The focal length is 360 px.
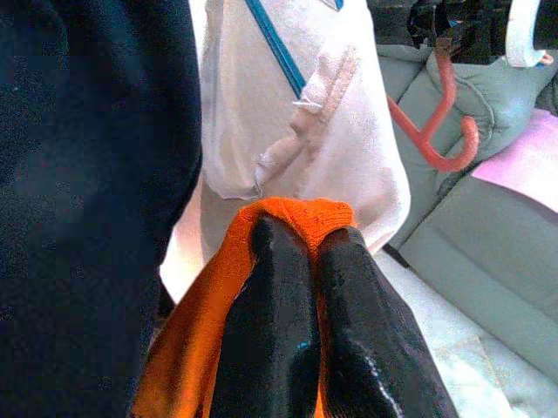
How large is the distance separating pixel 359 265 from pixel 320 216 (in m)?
0.019

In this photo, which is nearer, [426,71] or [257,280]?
[257,280]

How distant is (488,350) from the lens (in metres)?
0.923

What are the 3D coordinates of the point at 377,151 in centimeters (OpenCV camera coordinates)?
(3.5, -2.1, 12.7)

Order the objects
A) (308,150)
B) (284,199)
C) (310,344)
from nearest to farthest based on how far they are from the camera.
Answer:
1. (310,344)
2. (284,199)
3. (308,150)

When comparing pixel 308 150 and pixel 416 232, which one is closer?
pixel 308 150

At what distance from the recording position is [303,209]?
0.269 ft

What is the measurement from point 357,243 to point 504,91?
28.66 inches

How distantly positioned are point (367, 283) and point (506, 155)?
75.4 centimetres

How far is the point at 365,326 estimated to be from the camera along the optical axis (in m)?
0.055

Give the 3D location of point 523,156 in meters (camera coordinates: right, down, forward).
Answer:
(0.469, -0.102, 0.681)

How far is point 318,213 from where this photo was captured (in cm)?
8.2

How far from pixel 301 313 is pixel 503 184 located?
2.348ft

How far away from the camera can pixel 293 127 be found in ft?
0.498

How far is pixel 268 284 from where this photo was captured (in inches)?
2.42

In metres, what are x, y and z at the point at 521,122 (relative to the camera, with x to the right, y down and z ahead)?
(0.450, -0.162, 0.658)

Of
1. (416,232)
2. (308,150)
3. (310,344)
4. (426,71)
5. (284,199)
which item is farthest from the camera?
(416,232)

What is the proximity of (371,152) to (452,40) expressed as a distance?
149 millimetres

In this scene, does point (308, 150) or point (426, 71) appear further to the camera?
point (426, 71)

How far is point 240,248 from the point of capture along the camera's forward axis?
9.0cm

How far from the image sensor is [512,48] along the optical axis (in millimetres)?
203

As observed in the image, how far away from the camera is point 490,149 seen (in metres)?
0.674
